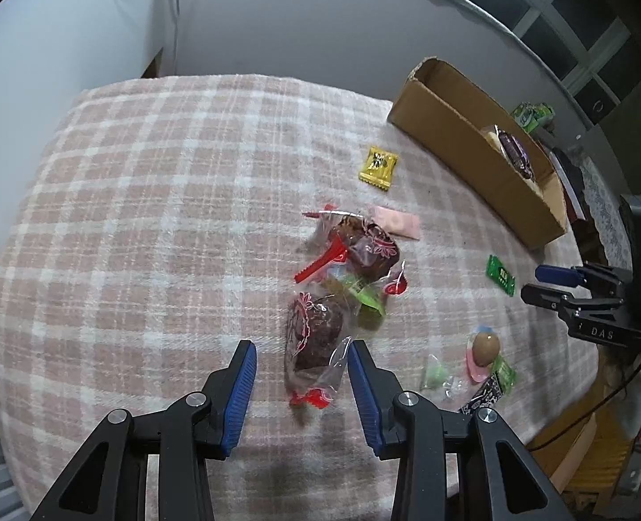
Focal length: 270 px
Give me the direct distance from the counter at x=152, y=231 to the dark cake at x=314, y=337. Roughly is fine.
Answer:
Straight line: 5 in.
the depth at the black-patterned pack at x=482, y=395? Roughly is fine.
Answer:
Depth: 7 in.
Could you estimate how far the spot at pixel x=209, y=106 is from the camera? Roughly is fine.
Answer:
Approximately 8 in.
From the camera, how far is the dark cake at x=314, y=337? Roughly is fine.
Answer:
About 5 in from the camera.
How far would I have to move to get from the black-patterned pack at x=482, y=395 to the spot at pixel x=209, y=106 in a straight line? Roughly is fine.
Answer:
Roughly 14 in.
